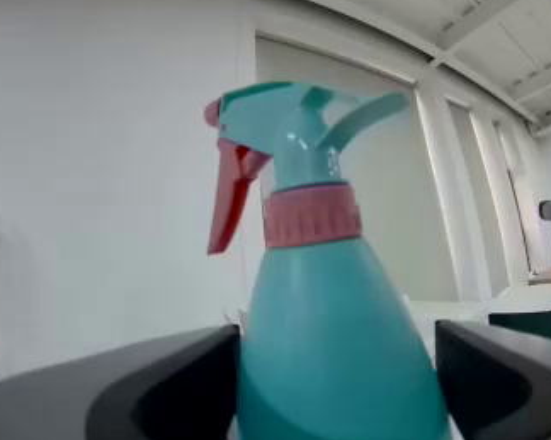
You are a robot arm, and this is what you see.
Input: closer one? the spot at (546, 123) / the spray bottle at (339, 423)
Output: the spray bottle at (339, 423)
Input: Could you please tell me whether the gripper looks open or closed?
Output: Open, around an object
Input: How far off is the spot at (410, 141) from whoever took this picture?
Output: about 1.79 m
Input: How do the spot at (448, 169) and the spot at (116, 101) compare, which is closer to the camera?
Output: the spot at (116, 101)
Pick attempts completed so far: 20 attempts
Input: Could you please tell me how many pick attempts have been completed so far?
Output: 20 attempts
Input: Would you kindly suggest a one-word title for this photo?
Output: Sprayer
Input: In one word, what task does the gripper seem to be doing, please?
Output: Grasping
